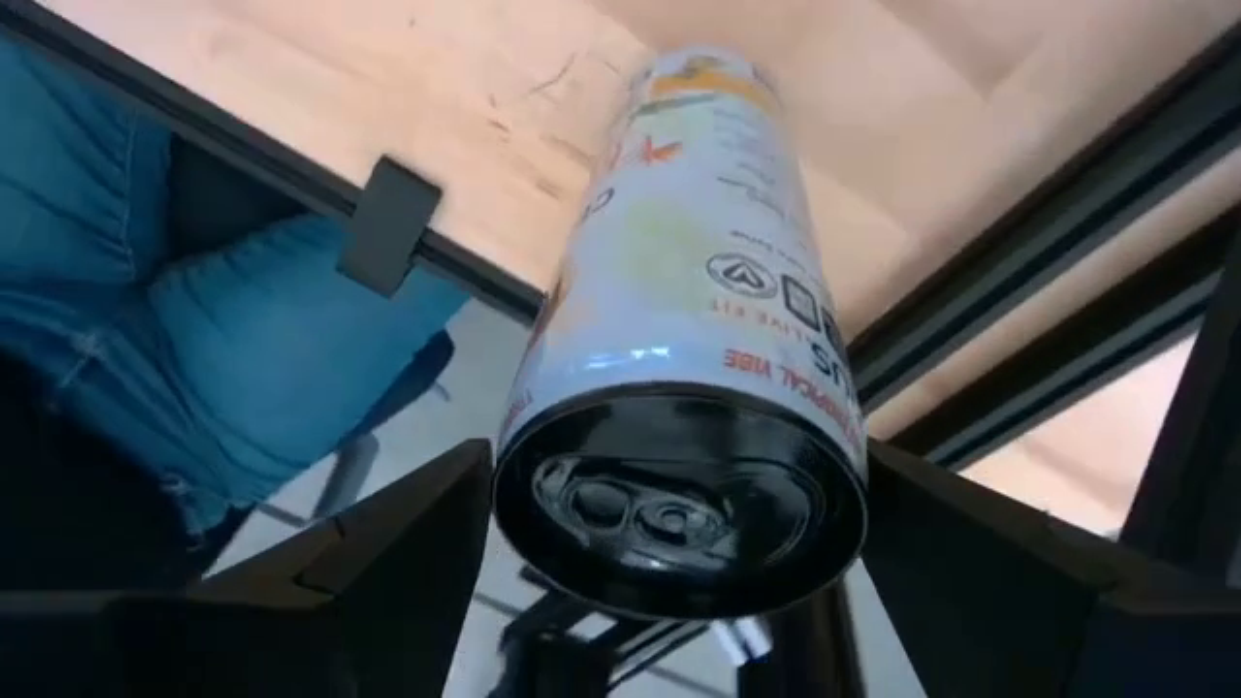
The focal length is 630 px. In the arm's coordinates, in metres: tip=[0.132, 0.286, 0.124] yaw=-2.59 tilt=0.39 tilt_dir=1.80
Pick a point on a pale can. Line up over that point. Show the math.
Pale can: pixel (683, 388)
Going straight down, the gripper lands at: (674, 459)
Error right in the picture ~ 0.000 m
Error up in the picture ~ 0.026 m
Picture right, in the arm's axes = (cos(yaw), sin(yaw)) = (cos(-2.59), sin(-2.59)) = (-0.852, -0.524)
Picture up, in the arm's axes = (-sin(yaw), cos(yaw)) = (0.524, -0.852)
Move = error right * picture right + error up * picture up = 0.000 * (-0.852, -0.524) + 0.026 * (0.524, -0.852) = (0.014, -0.022) m
Target = tip + move = (0.132, 0.286) + (0.014, -0.022) = (0.146, 0.264) m
Length of the move = sqrt(0.014**2 + (-0.022)**2) = 0.026 m
Lined up before moving (within 0.02 m)? 0.026 >= 0.02, so no
